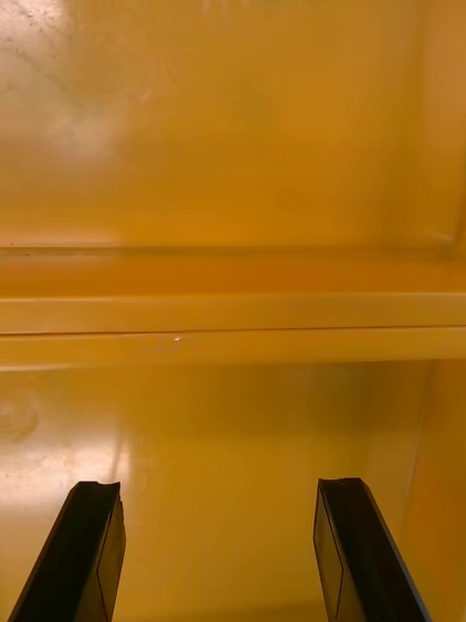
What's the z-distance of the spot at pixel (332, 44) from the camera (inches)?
~7.9 inches
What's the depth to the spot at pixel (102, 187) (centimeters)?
~21.0 centimeters
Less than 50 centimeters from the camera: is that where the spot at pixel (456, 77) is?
yes
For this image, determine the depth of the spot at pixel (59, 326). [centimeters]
~16.6 centimeters
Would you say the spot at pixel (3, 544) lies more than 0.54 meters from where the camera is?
no
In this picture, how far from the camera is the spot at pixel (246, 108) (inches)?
~8.1 inches
